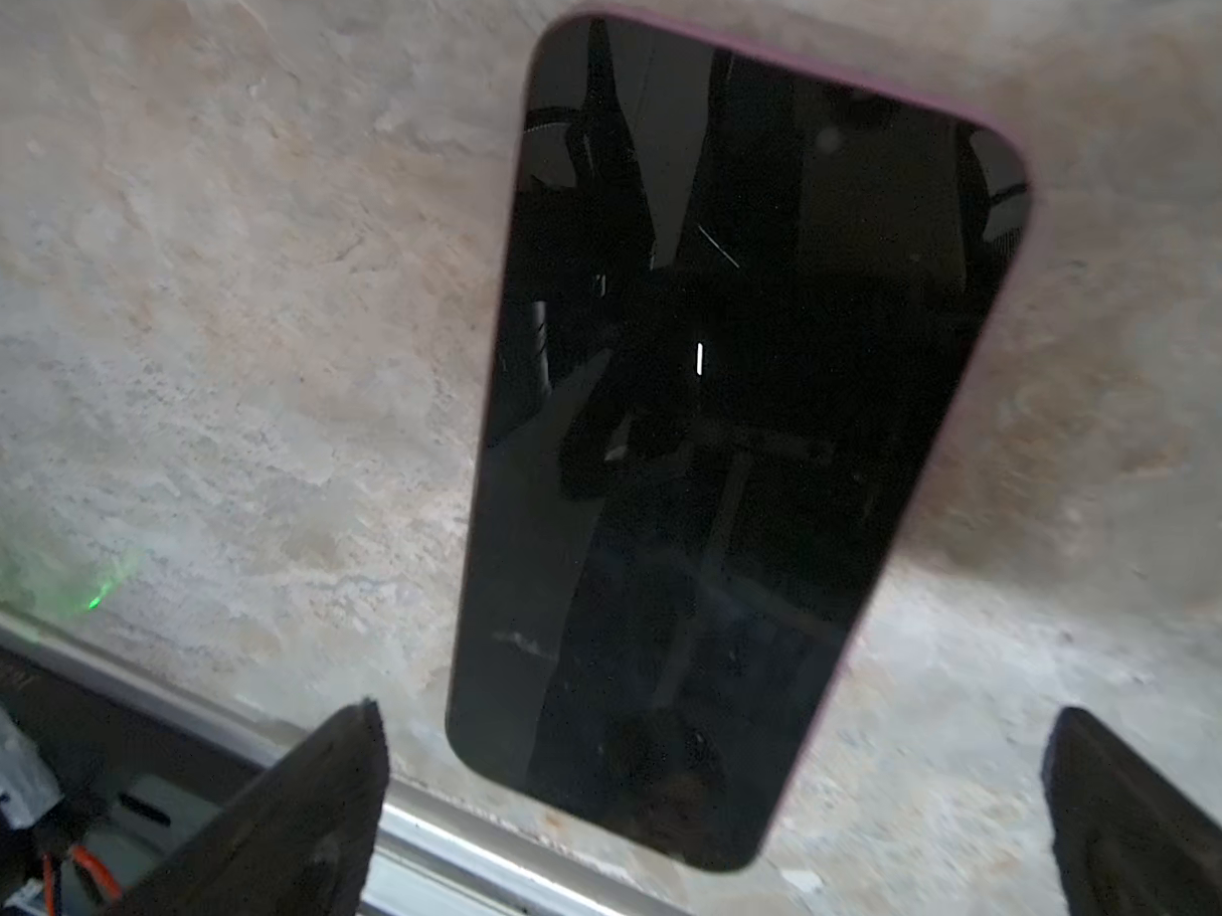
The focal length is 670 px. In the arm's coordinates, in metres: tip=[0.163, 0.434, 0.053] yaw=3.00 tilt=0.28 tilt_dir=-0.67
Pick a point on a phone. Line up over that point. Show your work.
Phone: at (739, 421)
Going straight down, the gripper lands at: (733, 596)
Offset right in the picture ≈ 0.000 m
Offset up in the picture ≈ 0.033 m
Picture right, in the arm's axes = (cos(yaw), sin(yaw)) = (cos(3.00), sin(3.00)) = (-0.990, 0.141)
Picture up, in the arm's axes = (-sin(yaw), cos(yaw)) = (-0.141, -0.990)
Move = offset right × picture right + offset up × picture up = 0.000 × (-0.990, 0.141) + 0.033 × (-0.141, -0.990) = (-0.005, -0.033) m
Target = tip + move = (0.163, 0.434) + (-0.005, -0.033) = (0.158, 0.401) m
Distance to move = √((-0.005)² + (-0.033)²) = 0.033 m
Already lined up (within 0.02 m)? 0.033 ≥ 0.02, so no
